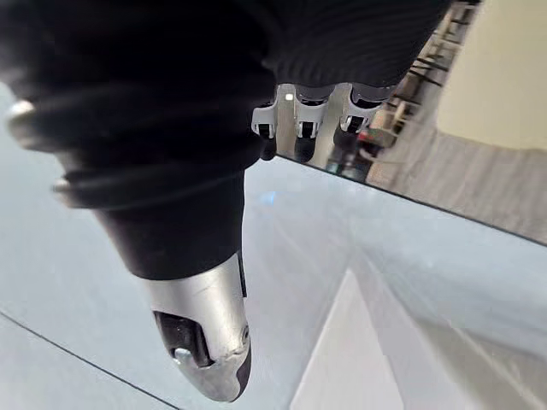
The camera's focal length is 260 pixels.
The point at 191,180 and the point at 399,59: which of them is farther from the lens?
the point at 399,59

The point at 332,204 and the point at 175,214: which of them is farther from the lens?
the point at 332,204

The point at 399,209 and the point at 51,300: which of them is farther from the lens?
the point at 51,300

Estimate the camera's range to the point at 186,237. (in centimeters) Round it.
6 cm

